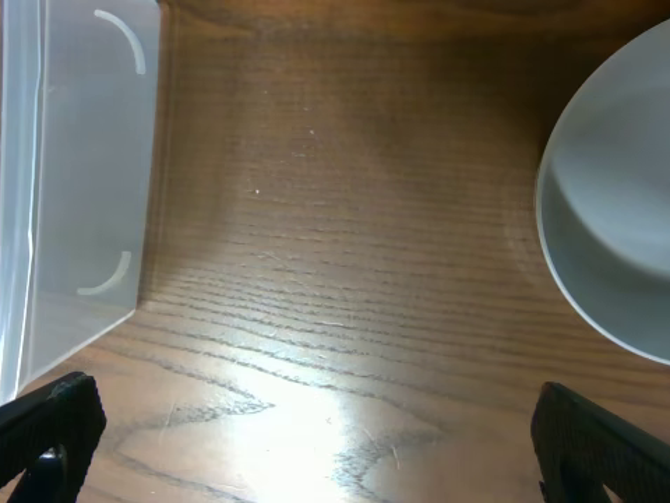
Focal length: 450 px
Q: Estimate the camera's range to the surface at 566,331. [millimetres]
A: 210
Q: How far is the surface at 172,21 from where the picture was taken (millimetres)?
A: 212
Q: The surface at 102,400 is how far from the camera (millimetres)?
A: 249
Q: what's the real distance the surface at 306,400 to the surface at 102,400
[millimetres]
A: 118
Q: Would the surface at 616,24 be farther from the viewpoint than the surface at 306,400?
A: No
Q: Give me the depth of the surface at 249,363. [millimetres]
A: 234
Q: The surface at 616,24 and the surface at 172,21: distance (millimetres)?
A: 195
